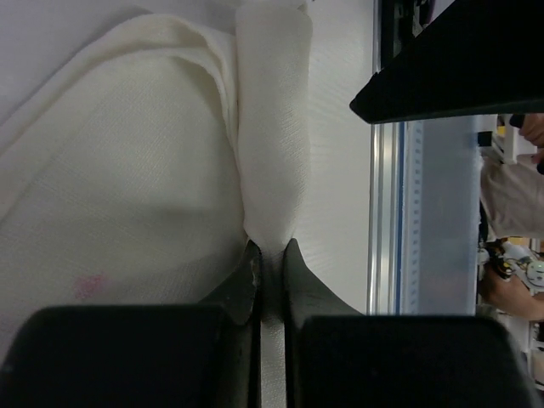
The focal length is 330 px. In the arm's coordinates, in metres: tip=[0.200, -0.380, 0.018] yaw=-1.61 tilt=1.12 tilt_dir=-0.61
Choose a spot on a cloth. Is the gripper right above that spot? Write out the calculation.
Cloth: at (137, 187)
Spot straight below the gripper: (247, 243)
Error right in the picture: about -0.056 m
Error up in the picture: about 0.026 m
Picture right, in the arm's axes = (cos(yaw), sin(yaw)) = (cos(-1.61), sin(-1.61)) = (-0.039, -0.999)
Picture up, in the arm's axes = (-sin(yaw), cos(yaw)) = (0.999, -0.039)
Move = error right * picture right + error up * picture up = -0.056 * (-0.039, -0.999) + 0.026 * (0.999, -0.039) = (0.028, 0.055) m
New position = tip + move = (0.200, -0.380) + (0.028, 0.055) = (0.228, -0.325) m
Length of the move = sqrt(0.028^2 + 0.055^2) = 0.062 m
Lined up (within 0.02 m)? 0.062 >= 0.02, so no
